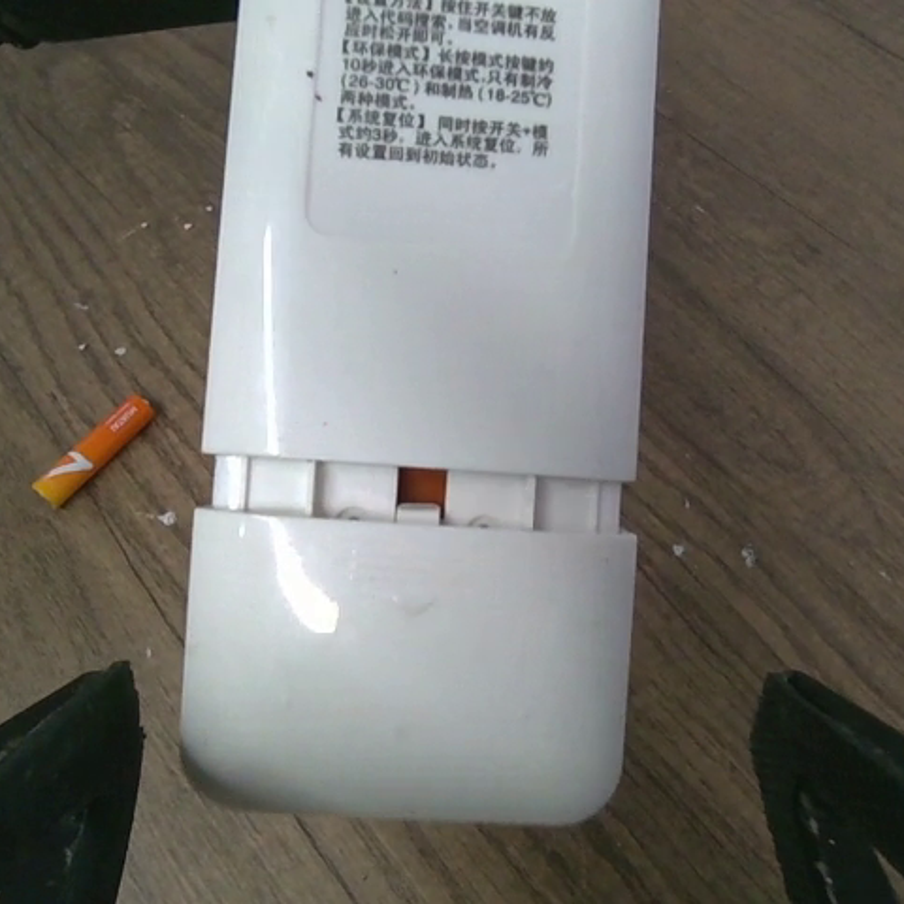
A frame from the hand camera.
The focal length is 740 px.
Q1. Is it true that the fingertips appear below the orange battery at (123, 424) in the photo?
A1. yes

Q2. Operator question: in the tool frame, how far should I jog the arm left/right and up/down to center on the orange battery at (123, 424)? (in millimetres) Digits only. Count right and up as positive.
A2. (-114, -21)

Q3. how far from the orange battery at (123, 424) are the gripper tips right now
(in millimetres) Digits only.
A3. 187

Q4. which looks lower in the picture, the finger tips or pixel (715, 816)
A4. pixel (715, 816)

